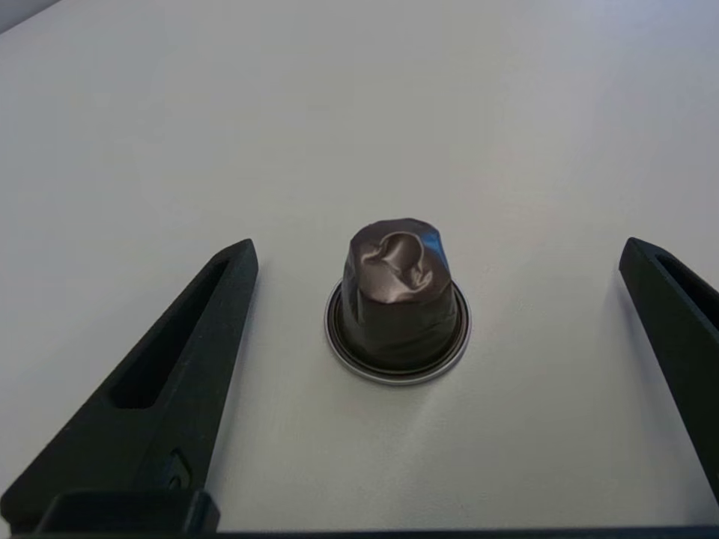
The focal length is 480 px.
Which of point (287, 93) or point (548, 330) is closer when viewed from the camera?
point (548, 330)

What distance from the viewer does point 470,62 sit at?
0.193 meters

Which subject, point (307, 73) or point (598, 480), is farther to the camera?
point (307, 73)

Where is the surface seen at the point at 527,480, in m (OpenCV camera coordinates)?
(0.037, 0.047, 0.103)

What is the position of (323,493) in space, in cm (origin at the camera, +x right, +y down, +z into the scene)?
(-0.8, 4.9, 10.6)

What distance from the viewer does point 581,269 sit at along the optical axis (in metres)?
0.133

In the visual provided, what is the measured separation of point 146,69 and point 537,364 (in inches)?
7.45

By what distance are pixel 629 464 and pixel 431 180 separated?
9.9cm

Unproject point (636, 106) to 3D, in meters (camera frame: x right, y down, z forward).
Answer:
(0.104, -0.061, 0.171)

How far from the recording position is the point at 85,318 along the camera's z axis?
0.453ft

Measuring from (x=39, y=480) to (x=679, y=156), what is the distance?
0.616ft

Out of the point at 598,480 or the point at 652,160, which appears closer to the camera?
the point at 598,480

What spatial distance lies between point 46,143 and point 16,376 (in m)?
0.091

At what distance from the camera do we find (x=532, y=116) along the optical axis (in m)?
0.172

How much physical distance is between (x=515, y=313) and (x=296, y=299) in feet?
0.197

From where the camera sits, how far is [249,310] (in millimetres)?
135

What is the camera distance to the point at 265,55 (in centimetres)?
20.5

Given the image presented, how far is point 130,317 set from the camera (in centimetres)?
13.7

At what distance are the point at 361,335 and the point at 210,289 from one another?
3.4cm

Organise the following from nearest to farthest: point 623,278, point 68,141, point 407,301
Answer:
point 407,301
point 623,278
point 68,141

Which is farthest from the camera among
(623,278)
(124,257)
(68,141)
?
(68,141)

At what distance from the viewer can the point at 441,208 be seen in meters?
0.150

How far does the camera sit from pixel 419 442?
0.361 feet
